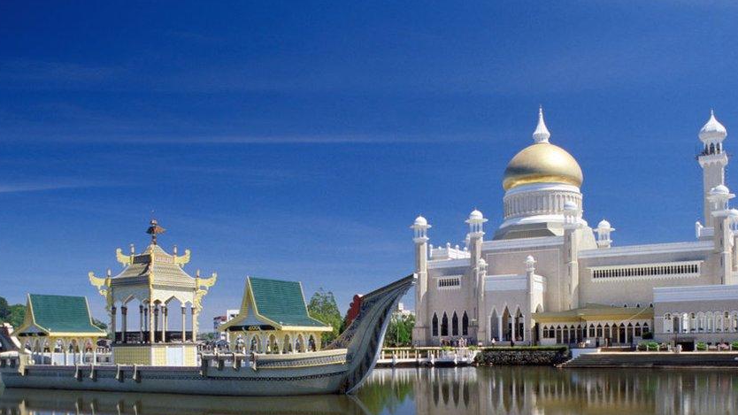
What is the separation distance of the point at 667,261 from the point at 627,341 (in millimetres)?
5430

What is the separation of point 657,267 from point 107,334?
30.6 metres

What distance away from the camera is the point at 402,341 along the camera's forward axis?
64.0 m

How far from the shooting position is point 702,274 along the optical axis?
157ft

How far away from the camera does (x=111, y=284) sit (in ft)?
97.0

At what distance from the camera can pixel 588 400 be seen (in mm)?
22675

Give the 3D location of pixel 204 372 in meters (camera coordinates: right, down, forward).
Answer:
(-4.88, 4.89, 25.74)

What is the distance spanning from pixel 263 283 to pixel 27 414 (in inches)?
323

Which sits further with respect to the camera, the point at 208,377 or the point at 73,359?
the point at 73,359

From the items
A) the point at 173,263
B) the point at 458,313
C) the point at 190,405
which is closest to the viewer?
the point at 190,405

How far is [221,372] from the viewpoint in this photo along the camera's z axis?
83.2ft

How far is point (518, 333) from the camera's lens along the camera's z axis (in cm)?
5209

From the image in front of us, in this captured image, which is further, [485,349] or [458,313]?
[458,313]

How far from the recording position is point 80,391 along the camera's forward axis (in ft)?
96.7

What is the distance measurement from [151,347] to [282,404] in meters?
7.40

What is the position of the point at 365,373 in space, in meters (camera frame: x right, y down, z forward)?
(-0.11, 4.81, 24.92)

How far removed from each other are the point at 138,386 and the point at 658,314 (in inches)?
1122

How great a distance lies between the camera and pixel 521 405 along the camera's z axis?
21.8 m

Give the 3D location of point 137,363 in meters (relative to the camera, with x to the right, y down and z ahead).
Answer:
(-7.59, 5.11, 28.46)

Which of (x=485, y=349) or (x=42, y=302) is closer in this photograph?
(x=42, y=302)

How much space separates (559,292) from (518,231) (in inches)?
238

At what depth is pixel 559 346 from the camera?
43326 millimetres

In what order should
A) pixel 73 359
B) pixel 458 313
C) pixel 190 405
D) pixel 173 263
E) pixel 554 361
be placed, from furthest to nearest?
pixel 458 313 → pixel 554 361 → pixel 73 359 → pixel 173 263 → pixel 190 405
